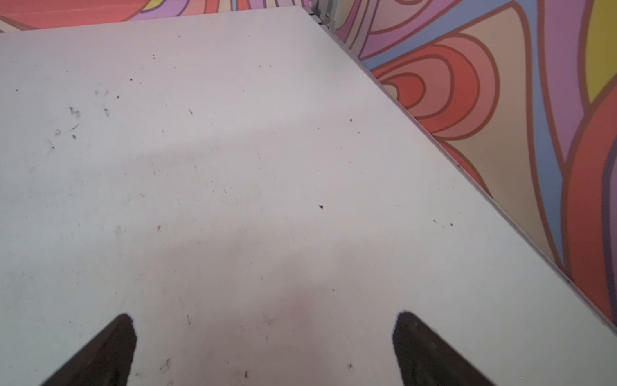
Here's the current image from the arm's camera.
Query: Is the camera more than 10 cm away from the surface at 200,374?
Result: yep
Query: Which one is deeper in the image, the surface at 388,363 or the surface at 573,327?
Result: the surface at 573,327
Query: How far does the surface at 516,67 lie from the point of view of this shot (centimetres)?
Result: 27 cm
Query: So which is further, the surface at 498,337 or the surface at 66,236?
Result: the surface at 498,337
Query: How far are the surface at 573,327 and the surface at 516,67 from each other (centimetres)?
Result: 19 cm
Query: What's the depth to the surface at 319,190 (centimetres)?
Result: 22 cm
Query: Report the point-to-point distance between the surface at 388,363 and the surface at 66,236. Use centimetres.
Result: 21 cm
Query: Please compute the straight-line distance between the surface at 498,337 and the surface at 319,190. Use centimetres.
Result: 13 cm
